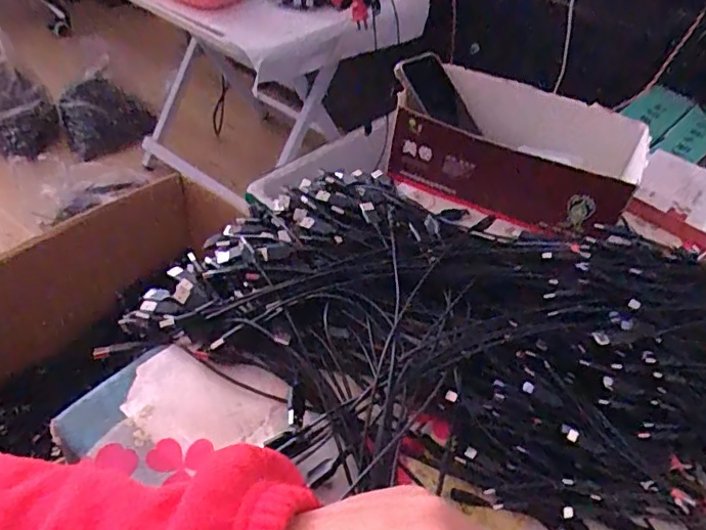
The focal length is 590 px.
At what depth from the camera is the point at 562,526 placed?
39.8cm

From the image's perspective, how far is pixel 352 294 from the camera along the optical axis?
0.473m

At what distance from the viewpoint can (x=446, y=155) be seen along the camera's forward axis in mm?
640

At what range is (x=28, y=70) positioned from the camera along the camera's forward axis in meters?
1.851

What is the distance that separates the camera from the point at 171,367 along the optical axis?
479 mm

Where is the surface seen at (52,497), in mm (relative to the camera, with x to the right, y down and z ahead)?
(-137, 106, 267)

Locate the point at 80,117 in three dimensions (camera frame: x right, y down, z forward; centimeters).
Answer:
(-66.0, -35.8, 142.0)

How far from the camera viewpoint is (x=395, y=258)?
1.632 ft

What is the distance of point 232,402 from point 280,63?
698mm

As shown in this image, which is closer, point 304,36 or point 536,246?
point 536,246

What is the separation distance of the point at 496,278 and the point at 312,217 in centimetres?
17.7

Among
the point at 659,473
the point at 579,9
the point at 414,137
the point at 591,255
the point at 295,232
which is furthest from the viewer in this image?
the point at 579,9

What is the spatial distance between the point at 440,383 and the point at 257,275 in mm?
180

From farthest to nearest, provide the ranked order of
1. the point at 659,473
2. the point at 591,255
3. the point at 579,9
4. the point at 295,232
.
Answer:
1. the point at 579,9
2. the point at 295,232
3. the point at 591,255
4. the point at 659,473

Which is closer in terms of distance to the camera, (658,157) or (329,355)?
(329,355)

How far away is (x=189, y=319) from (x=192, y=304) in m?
0.019

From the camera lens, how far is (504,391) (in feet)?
1.420

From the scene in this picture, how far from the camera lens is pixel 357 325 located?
468 mm

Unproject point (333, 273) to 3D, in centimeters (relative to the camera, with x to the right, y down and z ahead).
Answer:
(-1.7, 0.7, 48.6)

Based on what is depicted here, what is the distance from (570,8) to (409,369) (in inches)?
38.20

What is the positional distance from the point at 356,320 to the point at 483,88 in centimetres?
36.8

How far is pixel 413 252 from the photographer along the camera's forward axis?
20.04 inches
